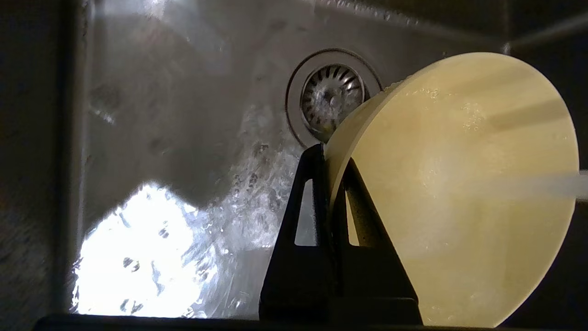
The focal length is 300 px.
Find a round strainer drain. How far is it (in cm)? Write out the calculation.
Location: (331, 97)
Edge pixels: (289, 124), (360, 58)
Size in pixels = sqrt((360 - 289)^2 + (124 - 58)^2) = 97 px
Real size ≈ 10.5 cm
Distance from the camera = focal length * real size / size in pixels = 300 * 10.5 / 97 = 32.5 cm
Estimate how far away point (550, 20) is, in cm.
31.6
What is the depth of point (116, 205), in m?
0.249
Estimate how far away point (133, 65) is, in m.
0.247
